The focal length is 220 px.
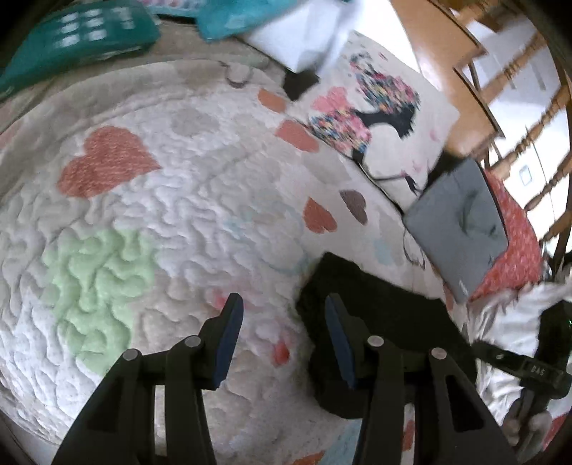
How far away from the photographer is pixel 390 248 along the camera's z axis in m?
0.38

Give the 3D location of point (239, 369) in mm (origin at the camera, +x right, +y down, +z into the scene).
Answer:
(-30, 86, 127)

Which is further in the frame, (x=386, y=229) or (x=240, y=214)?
(x=386, y=229)

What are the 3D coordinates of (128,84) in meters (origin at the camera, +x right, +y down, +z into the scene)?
(-0.169, -0.170, 0.146)

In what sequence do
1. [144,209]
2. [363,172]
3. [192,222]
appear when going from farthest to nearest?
[363,172] > [192,222] > [144,209]

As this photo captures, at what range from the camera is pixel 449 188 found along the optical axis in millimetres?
421

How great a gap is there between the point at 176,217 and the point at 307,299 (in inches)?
5.19

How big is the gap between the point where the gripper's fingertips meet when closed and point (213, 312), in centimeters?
5.1

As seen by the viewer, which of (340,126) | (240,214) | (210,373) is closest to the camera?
(210,373)

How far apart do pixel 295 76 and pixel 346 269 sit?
538mm

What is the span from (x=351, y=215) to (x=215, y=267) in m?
0.26

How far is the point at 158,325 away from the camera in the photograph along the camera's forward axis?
0.370 feet

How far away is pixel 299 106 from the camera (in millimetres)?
395

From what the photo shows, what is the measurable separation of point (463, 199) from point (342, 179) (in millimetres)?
354

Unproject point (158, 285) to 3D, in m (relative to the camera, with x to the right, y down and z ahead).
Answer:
(-0.082, 0.030, 0.126)

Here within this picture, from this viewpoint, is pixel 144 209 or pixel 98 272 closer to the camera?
pixel 98 272

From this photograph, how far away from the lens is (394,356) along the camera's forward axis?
0.06m

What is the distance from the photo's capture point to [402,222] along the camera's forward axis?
47.7 centimetres

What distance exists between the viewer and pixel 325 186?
345mm

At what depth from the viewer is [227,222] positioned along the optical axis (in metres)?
0.20

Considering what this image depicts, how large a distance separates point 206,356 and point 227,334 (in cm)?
1.6

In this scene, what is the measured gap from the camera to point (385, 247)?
0.37 metres

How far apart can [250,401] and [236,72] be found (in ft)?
1.55

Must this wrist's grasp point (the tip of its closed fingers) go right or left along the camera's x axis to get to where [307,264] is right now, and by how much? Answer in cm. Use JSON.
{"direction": "right", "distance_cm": 2.5}

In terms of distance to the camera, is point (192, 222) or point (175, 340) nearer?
point (175, 340)

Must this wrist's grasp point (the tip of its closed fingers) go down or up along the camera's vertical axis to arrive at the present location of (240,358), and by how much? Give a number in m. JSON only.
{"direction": "down", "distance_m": 0.045}

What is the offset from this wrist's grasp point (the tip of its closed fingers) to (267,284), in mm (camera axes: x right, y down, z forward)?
(-14, 3, 55)
